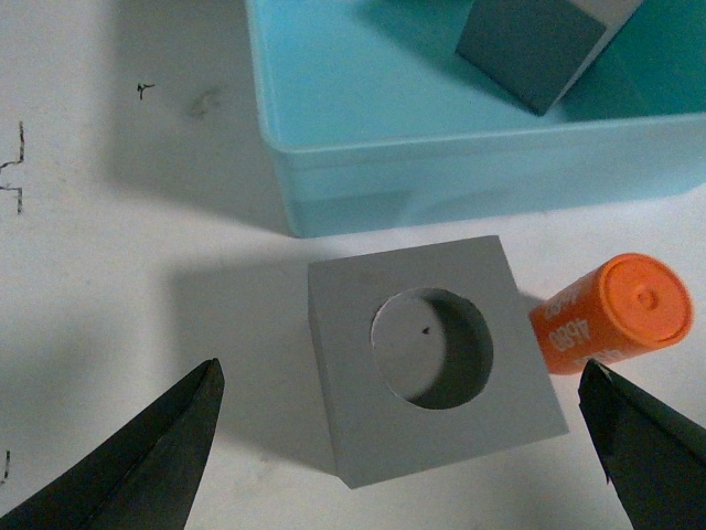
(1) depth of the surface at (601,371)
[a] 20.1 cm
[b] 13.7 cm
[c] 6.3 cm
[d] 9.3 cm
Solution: d
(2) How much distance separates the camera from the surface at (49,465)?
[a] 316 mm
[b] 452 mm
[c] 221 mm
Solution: c
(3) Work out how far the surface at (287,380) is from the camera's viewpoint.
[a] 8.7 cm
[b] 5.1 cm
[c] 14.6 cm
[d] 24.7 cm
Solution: d
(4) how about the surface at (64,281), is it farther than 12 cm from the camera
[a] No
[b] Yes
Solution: b
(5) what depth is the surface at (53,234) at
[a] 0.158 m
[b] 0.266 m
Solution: b
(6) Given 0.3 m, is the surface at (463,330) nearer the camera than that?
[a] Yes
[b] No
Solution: a
